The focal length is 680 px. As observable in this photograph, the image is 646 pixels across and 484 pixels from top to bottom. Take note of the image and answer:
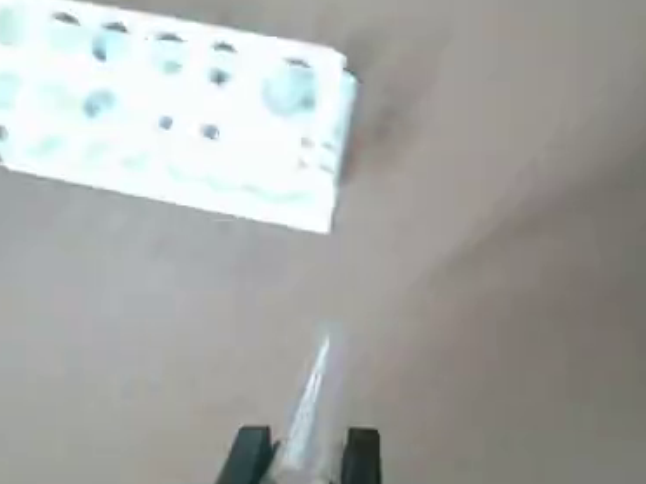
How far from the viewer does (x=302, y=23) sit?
428 millimetres

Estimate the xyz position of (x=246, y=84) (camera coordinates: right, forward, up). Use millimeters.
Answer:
(-38, 338, 78)

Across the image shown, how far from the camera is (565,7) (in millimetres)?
406

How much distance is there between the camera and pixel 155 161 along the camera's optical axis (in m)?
0.347

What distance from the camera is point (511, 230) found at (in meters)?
0.423

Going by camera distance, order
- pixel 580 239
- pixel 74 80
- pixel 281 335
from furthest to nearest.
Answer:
pixel 281 335 → pixel 580 239 → pixel 74 80

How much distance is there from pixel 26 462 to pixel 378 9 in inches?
15.48

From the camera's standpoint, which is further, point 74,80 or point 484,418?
point 484,418

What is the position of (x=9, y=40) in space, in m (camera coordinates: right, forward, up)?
(-0.161, 0.350, 0.103)

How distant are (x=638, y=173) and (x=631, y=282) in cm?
6.8

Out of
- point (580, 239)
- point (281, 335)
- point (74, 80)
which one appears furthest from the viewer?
point (281, 335)

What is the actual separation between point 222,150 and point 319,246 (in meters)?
0.120

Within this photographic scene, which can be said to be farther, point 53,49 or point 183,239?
point 183,239

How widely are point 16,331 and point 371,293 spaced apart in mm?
249

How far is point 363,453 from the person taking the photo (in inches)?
5.32

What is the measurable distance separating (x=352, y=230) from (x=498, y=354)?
12.3cm

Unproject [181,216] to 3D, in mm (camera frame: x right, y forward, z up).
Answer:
(-93, 451, 17)

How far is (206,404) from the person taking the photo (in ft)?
1.512

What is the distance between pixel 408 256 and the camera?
0.433 meters

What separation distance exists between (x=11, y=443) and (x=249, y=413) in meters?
0.176

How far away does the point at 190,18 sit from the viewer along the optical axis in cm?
43.8

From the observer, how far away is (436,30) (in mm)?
418

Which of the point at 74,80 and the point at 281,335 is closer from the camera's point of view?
the point at 74,80
